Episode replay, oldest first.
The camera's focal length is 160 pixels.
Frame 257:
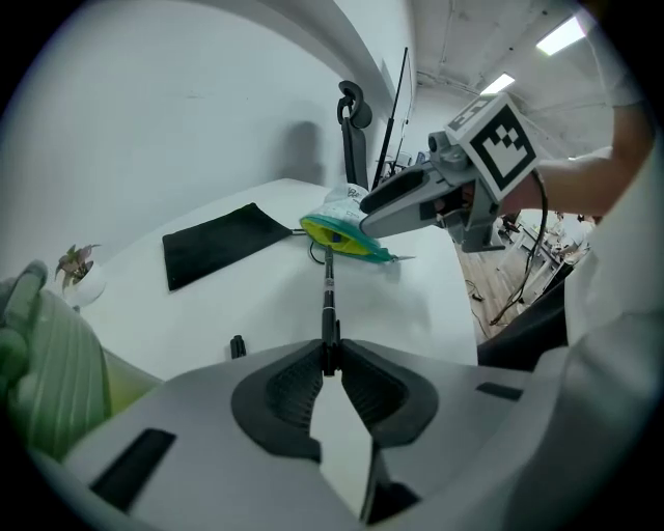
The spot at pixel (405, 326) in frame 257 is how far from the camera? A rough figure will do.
Around 16 cm.
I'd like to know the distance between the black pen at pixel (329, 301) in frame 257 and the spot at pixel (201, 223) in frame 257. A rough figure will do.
Around 29 cm.
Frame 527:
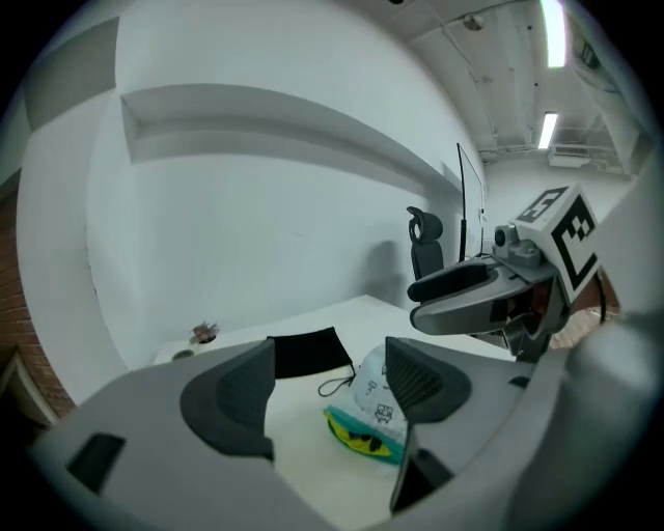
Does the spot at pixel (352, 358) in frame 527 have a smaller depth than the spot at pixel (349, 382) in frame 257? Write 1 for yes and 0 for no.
0
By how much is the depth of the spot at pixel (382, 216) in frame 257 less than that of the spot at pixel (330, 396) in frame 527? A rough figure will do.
8 cm.
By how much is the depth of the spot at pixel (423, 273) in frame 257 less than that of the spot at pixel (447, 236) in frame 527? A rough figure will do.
124 cm.
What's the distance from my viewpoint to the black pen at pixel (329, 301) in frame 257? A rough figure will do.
Around 13 cm.
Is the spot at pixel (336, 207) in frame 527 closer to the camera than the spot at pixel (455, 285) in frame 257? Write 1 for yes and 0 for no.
0
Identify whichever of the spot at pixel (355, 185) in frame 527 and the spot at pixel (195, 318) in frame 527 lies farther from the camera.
The spot at pixel (355, 185) in frame 527.
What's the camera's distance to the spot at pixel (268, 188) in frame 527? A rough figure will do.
Around 50 cm.
